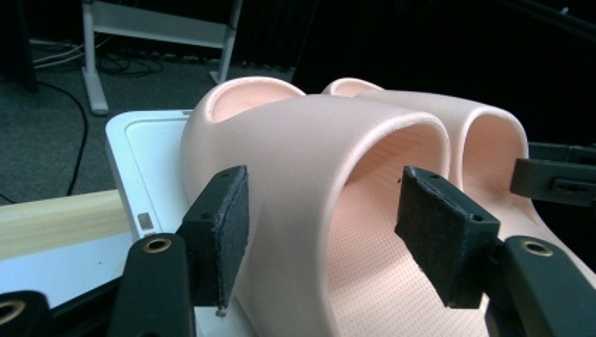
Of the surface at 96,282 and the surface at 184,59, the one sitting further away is the surface at 184,59.
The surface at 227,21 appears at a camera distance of 186.8 centimetres.
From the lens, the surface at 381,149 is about 16.1 centimetres away.
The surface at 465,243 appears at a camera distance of 7.0 centimetres.
